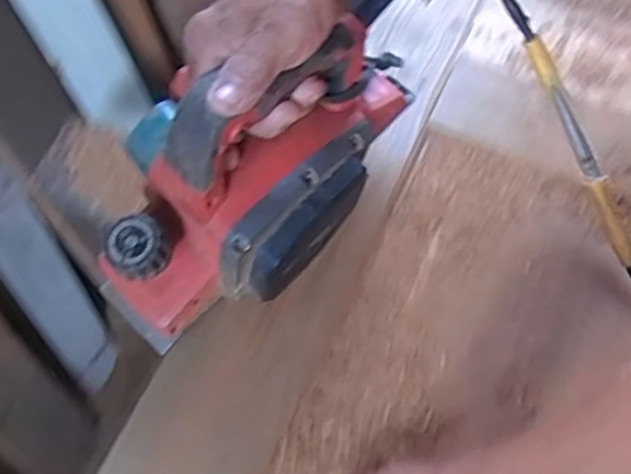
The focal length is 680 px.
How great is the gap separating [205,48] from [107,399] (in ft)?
2.339

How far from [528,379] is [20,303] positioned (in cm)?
62.1

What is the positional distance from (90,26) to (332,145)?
15.75 inches

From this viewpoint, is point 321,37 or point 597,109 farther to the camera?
point 597,109

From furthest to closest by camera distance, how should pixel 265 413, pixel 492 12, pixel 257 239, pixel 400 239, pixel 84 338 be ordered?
pixel 84 338 → pixel 492 12 → pixel 400 239 → pixel 265 413 → pixel 257 239

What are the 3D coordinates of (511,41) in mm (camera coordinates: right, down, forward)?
(185, -185, 644)

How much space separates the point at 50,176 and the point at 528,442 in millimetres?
467

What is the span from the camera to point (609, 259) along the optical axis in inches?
21.61

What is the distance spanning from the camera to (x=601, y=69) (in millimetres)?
623

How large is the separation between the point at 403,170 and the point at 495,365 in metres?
0.185

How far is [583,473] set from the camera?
36.9 centimetres

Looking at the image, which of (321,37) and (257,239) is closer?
(321,37)

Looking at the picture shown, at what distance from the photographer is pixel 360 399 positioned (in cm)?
51.2

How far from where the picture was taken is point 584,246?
1.822 feet

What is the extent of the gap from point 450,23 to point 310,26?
0.309 meters

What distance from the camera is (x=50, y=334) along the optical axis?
0.894 m

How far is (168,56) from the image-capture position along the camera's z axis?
0.842 metres

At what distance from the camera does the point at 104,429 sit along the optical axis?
0.953 m

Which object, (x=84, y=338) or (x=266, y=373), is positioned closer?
(x=266, y=373)

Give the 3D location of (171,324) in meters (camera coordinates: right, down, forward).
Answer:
(-0.102, 0.062, 0.481)

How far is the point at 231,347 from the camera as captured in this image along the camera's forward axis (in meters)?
0.526

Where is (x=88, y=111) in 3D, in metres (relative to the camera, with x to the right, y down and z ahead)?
(-0.258, -0.142, 0.772)

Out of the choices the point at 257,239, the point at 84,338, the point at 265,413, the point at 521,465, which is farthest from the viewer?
the point at 84,338
